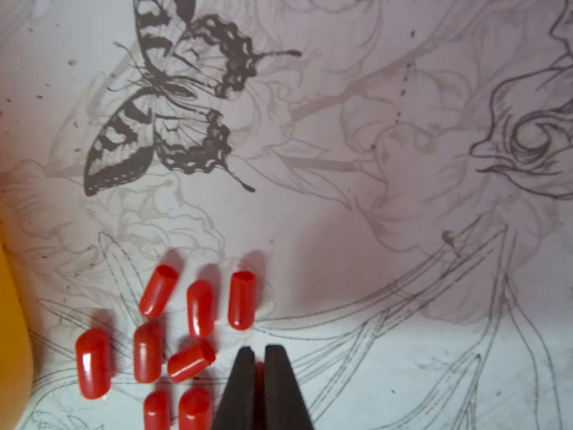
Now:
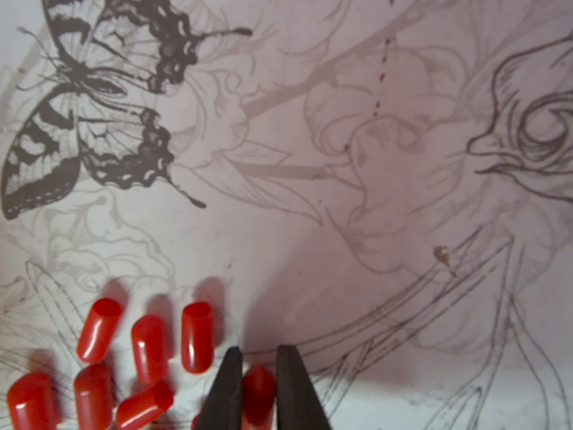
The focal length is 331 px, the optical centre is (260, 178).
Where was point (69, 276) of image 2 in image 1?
[134, 246]
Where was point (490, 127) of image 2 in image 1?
[488, 135]
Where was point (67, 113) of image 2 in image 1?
[147, 110]
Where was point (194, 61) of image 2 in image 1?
[253, 74]
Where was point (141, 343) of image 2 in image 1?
[194, 303]
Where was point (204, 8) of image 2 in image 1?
[264, 34]
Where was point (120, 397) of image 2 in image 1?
[169, 354]
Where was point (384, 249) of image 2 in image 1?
[401, 231]
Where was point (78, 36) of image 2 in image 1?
[162, 50]
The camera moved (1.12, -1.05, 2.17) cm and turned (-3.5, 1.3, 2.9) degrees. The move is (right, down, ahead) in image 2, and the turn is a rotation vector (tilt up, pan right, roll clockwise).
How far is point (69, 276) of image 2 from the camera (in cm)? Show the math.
Match in image 1: (134, 246)
Lens distortion: small
With the camera's turn undone = (134, 246) rotated by (3.5, -1.3, -2.9) degrees = (130, 232)
Parallax in x = 130 - 69 = 61 px
Pixels from centre = 130 - 260 = -130 px
Depth = (focal length · move right - pixels from centre · move ahead) / parallax = (331 · 1.12 - (-130) · 2.17) / 61 = (370.72 - (-282.1)) / 61 = 652.82 / 61 = 10.7 cm
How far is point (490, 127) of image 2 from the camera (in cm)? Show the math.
Match in image 1: (488, 135)
Lens distortion: small
With the camera's turn undone = (488, 135) rotated by (3.5, -1.3, -2.9) degrees = (477, 104)
Parallax in y = 104 - 127 = -23 px
Pixels from centre = 104 - 178 = -74 px
Depth = (focal length · move down - pixels from centre · move ahead) / parallax = (331 · (-1.05) - (-74) · 2.17) / (-23) = (-347.55 - (-160.58)) / (-23) = -186.97 / (-23) = 8.1 cm
